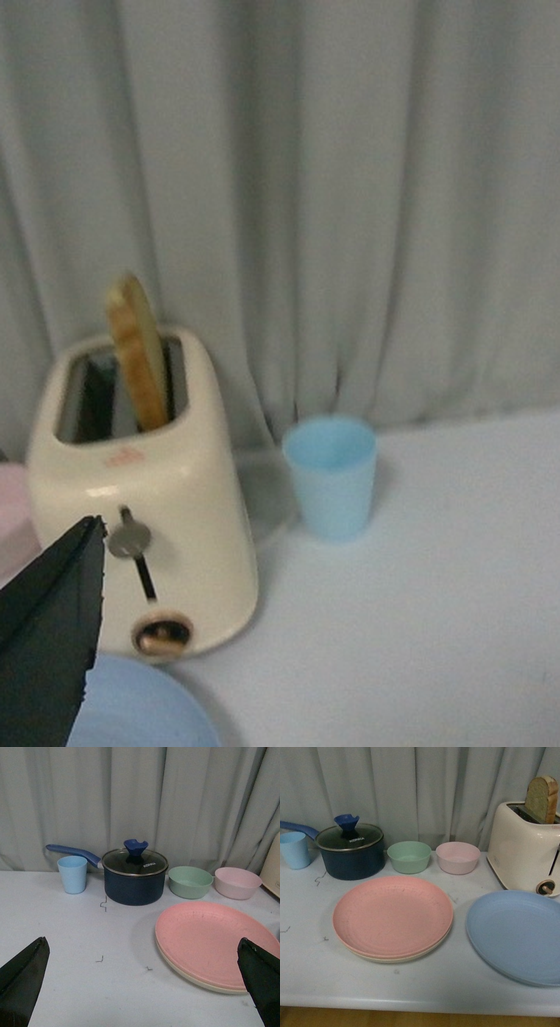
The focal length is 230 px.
lateral correction for the pink plate at (210, 941): Right.
the cream plate at (205, 982) lateral offset: Right 12.6 centimetres.
the cream plate at (205, 982) up/down from approach axis (gripper frame): Down 23.0 centimetres.
fingertip plane to the pink plate at (210, 941): 27.1 centimetres.
